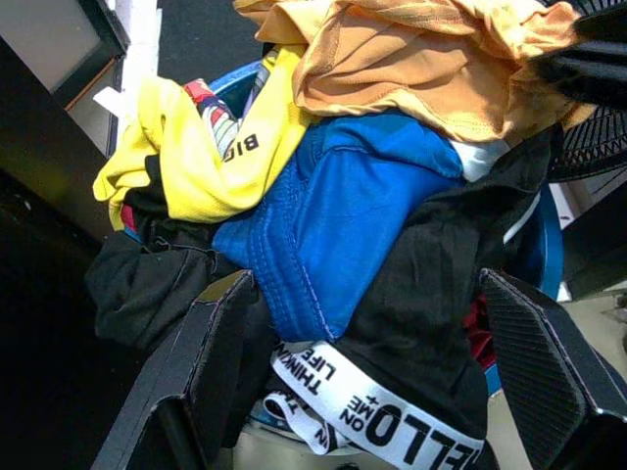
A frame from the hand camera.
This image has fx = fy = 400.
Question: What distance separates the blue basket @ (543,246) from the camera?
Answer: 280 mm.

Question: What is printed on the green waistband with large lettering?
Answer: The waistband is white, not green; it has black words including "LIFE"

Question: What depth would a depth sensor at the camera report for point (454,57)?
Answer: 252 mm.

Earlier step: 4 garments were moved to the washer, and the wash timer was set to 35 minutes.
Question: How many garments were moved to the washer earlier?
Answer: 4 garments

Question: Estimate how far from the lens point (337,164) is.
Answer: 242 mm.

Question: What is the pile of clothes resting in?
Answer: The clothes are piled in a blue basket.

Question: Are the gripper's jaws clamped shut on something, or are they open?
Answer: Open, not clamped on anything

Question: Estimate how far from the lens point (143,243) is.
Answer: 260 mm.

